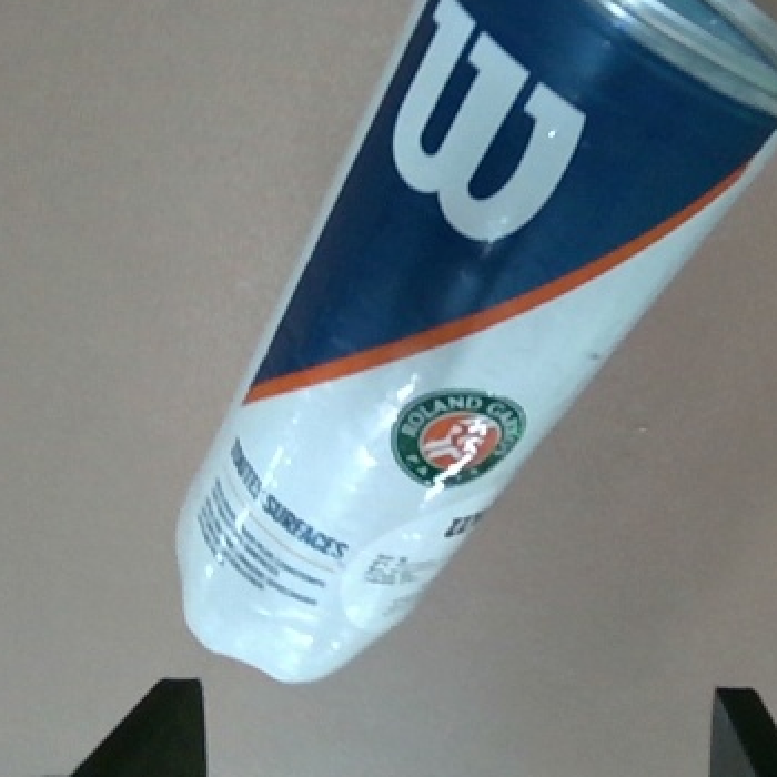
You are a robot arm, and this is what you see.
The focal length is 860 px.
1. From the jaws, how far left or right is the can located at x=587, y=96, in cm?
Close to 2.2 centimetres to the right.
